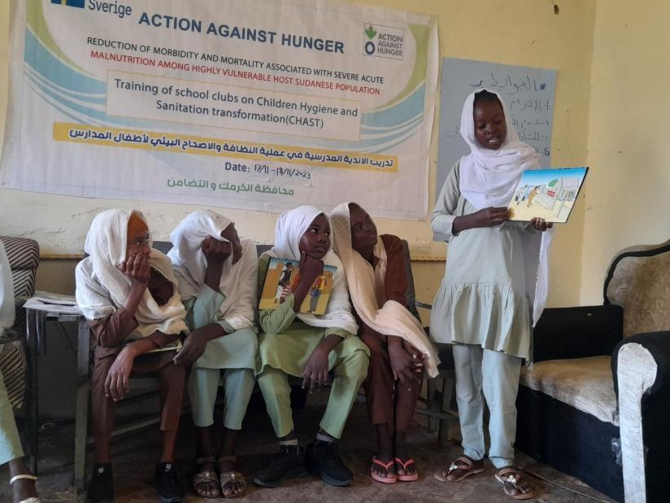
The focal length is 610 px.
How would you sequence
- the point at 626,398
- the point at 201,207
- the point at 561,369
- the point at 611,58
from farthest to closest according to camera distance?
the point at 611,58 → the point at 201,207 → the point at 561,369 → the point at 626,398

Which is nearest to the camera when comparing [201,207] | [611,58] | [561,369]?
[561,369]

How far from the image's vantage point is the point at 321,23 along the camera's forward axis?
11.9 feet

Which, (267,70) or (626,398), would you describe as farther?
(267,70)

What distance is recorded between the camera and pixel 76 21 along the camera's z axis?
318 centimetres

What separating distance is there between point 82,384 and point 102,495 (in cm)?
43

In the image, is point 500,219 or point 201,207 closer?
point 500,219

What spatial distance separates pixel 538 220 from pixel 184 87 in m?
2.05

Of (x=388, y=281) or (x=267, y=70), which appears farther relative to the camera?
(x=267, y=70)

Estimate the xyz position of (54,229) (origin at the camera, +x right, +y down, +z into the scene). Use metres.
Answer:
(-1.52, -0.12, 3.20)

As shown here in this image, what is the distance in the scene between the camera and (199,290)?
2.72m

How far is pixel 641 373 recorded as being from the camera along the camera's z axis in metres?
2.26

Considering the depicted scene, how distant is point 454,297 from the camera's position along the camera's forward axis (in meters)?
2.71

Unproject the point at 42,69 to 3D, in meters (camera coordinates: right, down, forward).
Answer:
(-1.56, -0.97, 3.15)

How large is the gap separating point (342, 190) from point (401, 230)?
0.47m

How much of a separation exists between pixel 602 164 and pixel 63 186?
11.2 ft

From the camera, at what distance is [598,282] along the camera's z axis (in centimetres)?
423

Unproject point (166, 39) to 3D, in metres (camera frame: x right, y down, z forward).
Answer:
(-0.94, -1.18, 3.32)

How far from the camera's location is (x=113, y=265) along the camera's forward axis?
95.6 inches

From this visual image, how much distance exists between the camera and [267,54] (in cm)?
352

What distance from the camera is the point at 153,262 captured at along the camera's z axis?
2.59m

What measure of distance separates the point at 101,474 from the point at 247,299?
36.6 inches

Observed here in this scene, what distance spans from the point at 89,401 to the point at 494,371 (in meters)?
1.72
